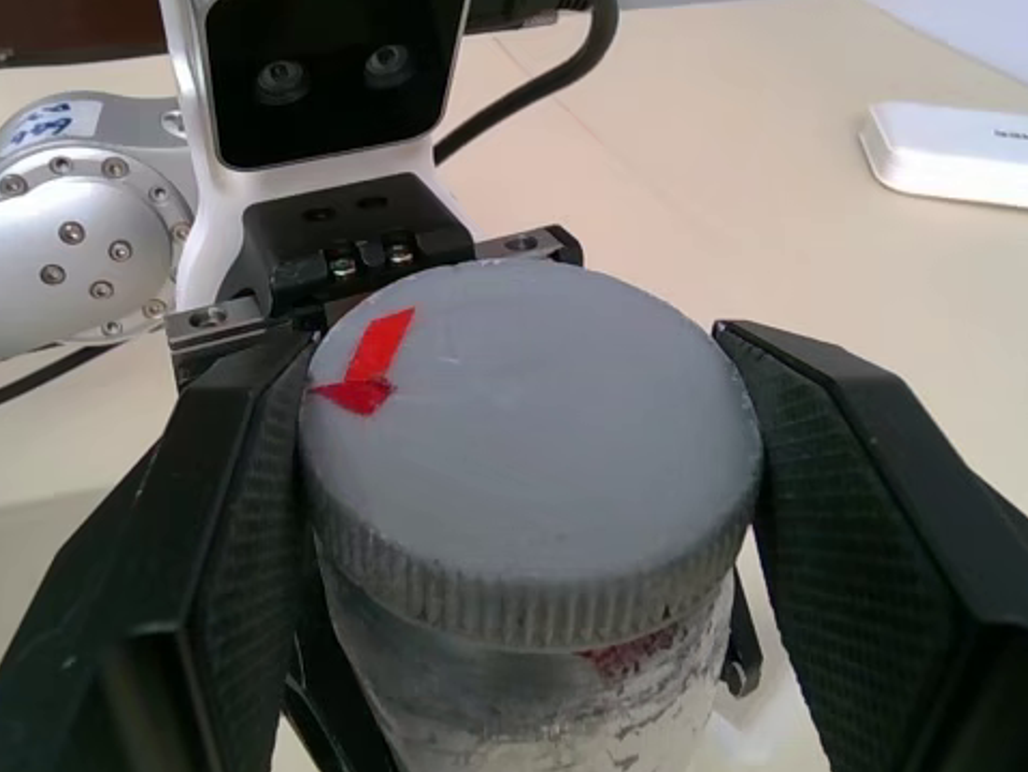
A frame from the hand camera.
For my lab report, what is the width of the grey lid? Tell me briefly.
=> Roughly 0.044 meters.
